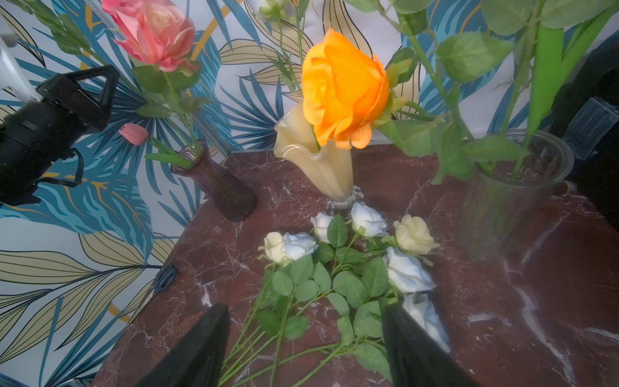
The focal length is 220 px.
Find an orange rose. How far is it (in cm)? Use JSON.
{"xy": [345, 79], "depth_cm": 12.8}
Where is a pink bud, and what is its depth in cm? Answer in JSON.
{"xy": [132, 131], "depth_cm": 43.9}
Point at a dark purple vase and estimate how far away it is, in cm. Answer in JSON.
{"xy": [233, 196], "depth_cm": 57.6}
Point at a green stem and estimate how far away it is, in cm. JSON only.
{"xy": [334, 353], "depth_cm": 35.4}
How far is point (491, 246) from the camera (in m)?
0.306
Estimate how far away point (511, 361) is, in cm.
28.4
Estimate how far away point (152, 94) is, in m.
0.336
